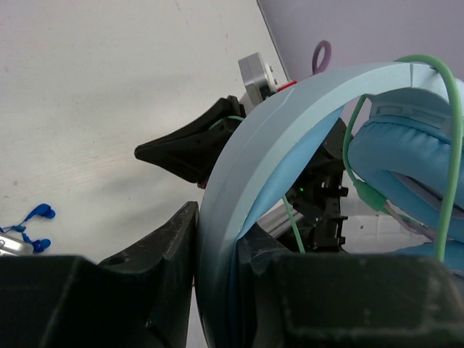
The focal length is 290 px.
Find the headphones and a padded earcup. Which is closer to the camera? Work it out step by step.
Headphones: at (274, 143), depth ≈ 9.4 cm
Padded earcup: at (394, 150), depth ≈ 14.8 cm
Comparison: 9.4 < 14.8
Answer: headphones
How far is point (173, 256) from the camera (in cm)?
8.3
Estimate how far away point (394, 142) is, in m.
0.147
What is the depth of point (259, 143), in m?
0.098
